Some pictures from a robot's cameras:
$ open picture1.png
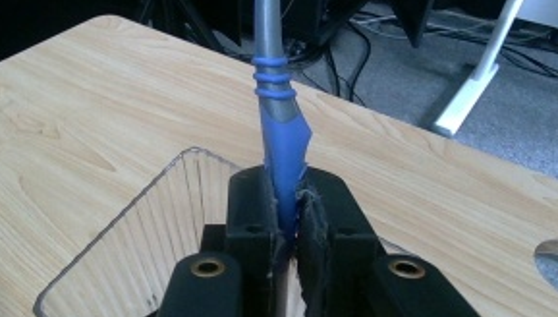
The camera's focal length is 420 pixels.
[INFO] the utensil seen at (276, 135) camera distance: 0.10 m.
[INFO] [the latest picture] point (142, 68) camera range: 0.44 m.
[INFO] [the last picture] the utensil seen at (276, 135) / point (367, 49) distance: 1.77 m.
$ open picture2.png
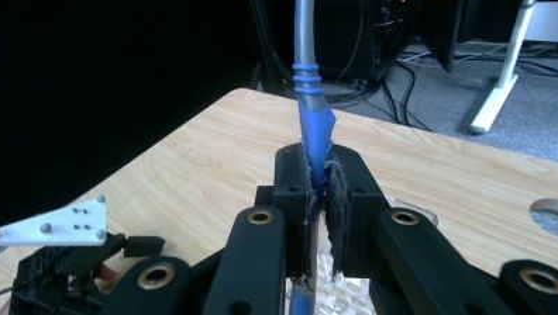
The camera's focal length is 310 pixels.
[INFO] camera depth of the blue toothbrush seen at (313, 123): 0.10 m.
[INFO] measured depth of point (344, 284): 0.29 m.
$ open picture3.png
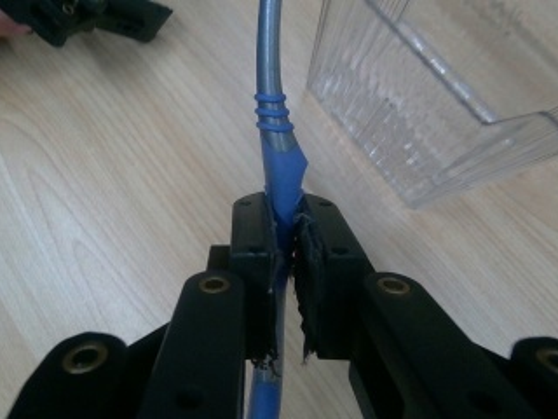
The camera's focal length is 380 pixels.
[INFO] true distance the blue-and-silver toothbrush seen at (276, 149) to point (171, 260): 0.12 m.
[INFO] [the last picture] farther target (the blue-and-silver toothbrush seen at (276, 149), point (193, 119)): Point (193, 119).
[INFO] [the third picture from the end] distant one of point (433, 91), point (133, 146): Point (433, 91).
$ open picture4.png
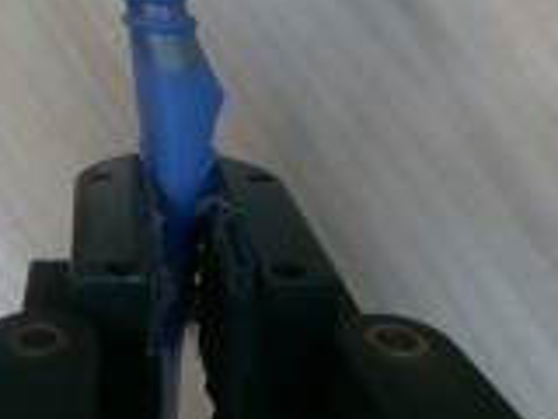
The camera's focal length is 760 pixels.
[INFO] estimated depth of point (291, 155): 0.17 m.
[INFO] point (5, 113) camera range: 0.16 m.
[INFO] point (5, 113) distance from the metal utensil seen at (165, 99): 0.08 m.
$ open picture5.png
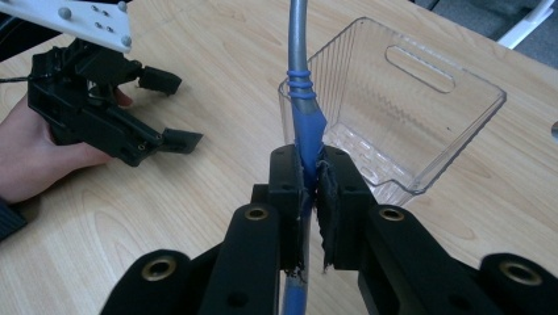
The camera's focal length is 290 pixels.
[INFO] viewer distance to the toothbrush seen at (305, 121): 0.10 m.
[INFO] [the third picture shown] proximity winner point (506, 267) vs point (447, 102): Point (447, 102).
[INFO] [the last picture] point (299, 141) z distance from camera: 0.10 m.
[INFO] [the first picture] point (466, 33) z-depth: 1.88 m.
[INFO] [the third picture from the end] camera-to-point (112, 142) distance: 0.21 m.
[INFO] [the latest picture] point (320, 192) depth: 0.10 m.
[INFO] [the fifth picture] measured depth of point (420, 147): 0.25 m.
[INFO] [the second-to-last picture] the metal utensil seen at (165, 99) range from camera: 0.09 m.
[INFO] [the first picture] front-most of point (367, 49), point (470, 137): Point (470, 137).
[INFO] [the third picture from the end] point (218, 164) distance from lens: 0.21 m.
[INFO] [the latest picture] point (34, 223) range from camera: 0.26 m.
